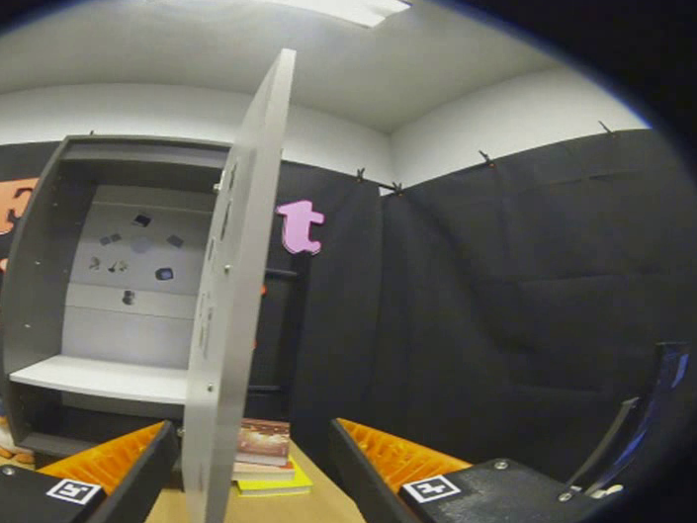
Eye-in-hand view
Pick the farther one: the penguin at x=1, y=429 or the surface at x=171, y=268.
1: the penguin at x=1, y=429 2: the surface at x=171, y=268
Answer:
2
Please tell me the depth of the surface at x=317, y=493 as seen from the camera.
1: 293 mm 2: 170 mm 3: 506 mm
Answer:
3
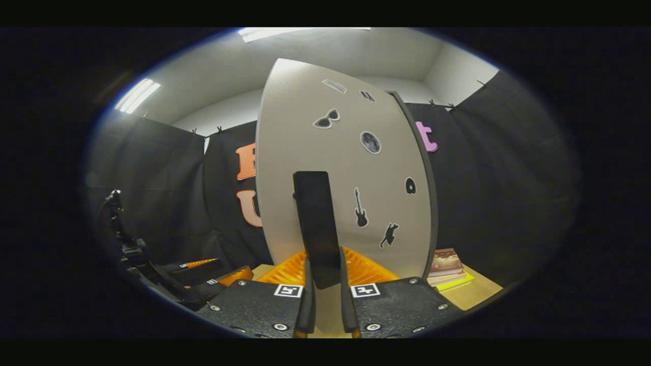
Pick the farther one: the surface at x=192, y=216 or the surface at x=320, y=213.
1: the surface at x=192, y=216 2: the surface at x=320, y=213
Answer:
1
Please tell me the depth of the surface at x=364, y=220 as seen from the camera.
1: 113 mm 2: 165 mm 3: 78 mm
Answer:
2
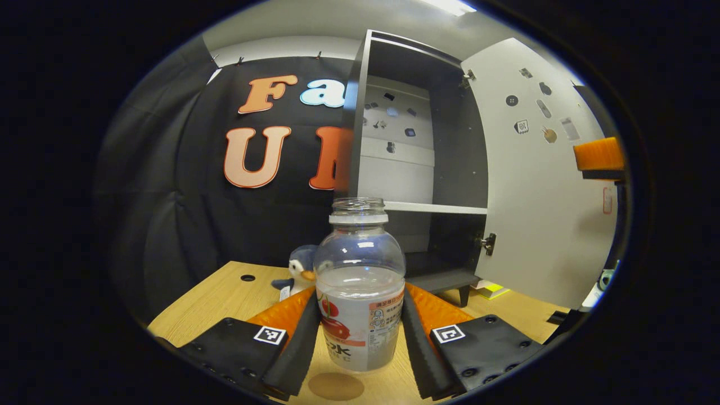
Pick the farther one: the surface at x=468, y=147 or the surface at x=227, y=196.
1: the surface at x=468, y=147 2: the surface at x=227, y=196
Answer:
2
Please tell me the depth of the surface at x=272, y=301 as seen from the camera.
1: 964 mm 2: 641 mm 3: 426 mm
Answer:
3
